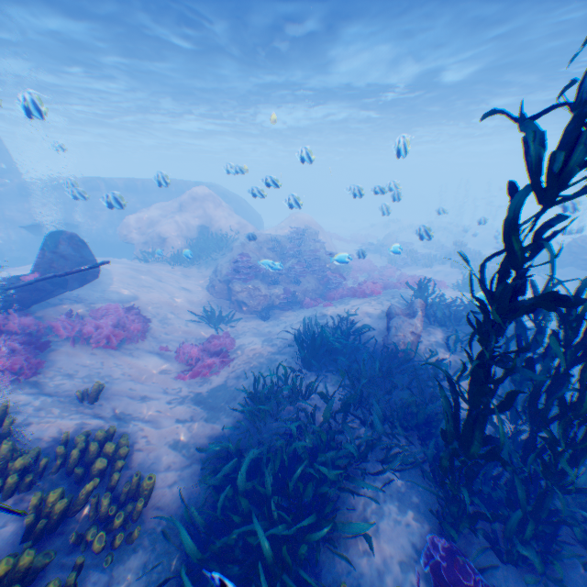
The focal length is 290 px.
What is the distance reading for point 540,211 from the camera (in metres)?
3.02

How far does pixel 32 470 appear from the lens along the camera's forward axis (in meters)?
4.68

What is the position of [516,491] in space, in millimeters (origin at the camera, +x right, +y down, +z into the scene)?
(3154, 2791, 4145)

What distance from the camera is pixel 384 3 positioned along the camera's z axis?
460 inches

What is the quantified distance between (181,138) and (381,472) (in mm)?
47376

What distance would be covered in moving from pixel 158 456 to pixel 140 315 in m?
5.80

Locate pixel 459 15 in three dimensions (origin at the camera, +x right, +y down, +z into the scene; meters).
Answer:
(7.01, -11.79, 12.43)

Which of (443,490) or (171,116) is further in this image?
(171,116)

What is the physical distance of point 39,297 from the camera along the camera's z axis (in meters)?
8.48

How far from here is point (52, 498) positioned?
4.02 m

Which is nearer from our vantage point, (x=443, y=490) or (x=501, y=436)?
(x=501, y=436)

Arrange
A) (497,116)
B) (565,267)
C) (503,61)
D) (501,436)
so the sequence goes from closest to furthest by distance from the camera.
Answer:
1. (501,436)
2. (503,61)
3. (565,267)
4. (497,116)

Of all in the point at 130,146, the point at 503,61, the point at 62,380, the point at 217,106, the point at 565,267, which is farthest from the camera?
the point at 130,146

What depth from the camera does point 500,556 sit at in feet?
14.8

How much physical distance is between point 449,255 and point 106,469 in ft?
86.2

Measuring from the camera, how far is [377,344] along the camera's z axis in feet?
31.8

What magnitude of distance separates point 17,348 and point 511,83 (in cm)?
2952

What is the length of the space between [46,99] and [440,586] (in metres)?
36.2

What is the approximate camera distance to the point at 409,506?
5.20 meters

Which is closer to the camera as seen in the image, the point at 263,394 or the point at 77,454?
the point at 77,454

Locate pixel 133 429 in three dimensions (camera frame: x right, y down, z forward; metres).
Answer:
(-3.47, 2.95, 6.36)

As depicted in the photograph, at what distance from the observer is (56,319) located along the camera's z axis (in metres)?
8.95

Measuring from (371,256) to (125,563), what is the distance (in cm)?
2635
